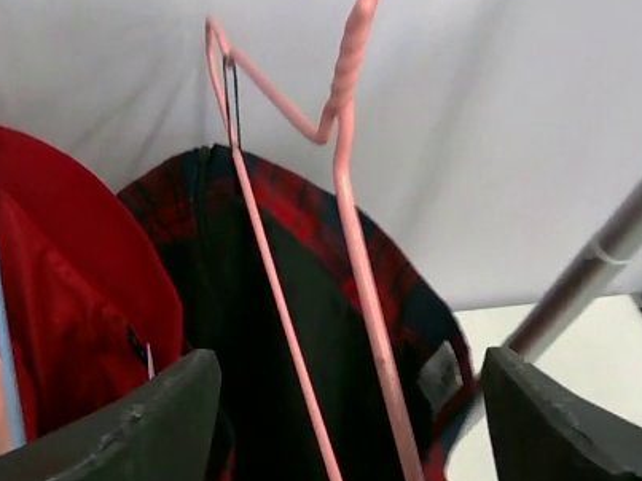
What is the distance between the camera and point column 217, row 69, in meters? It's about 0.393m away.
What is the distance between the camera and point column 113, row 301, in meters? It's about 0.334m away.
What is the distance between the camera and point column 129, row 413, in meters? It's about 0.102m away.
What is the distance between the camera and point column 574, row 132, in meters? It's about 0.529m away.
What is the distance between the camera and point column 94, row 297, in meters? It's about 0.331m away.
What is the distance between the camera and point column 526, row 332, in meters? It's about 0.360m away.
